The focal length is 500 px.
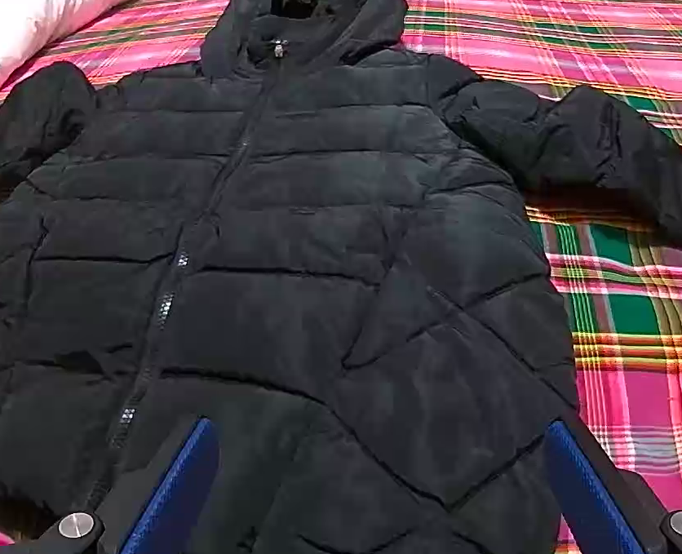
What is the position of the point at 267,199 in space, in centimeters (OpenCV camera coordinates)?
(-5.6, -5.9, 37.6)

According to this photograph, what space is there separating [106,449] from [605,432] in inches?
11.46

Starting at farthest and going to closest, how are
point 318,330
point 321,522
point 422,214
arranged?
1. point 422,214
2. point 318,330
3. point 321,522

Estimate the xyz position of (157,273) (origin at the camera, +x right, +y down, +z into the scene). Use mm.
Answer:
(-125, -3, 325)

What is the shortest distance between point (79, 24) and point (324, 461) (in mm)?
1076

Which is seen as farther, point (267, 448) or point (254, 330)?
point (254, 330)

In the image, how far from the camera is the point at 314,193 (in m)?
0.375

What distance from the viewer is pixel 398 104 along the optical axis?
46.9cm

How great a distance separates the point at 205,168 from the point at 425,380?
0.894 ft

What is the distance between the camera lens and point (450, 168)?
38.8cm

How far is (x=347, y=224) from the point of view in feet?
1.122

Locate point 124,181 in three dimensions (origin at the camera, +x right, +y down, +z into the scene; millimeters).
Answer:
(-191, -84, 407)

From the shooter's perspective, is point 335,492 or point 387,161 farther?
point 387,161

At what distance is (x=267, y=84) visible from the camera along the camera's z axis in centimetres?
51.4

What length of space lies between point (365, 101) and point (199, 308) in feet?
0.922

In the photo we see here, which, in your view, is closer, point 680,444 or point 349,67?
point 680,444

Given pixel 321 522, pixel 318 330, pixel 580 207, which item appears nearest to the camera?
pixel 321 522

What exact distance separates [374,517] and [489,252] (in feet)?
0.597

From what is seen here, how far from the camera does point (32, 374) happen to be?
28.6 centimetres

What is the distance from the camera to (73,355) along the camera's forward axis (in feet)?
0.965

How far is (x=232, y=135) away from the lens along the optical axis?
0.456 meters

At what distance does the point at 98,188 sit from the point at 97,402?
8.45 inches

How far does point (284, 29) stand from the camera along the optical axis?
1.962ft
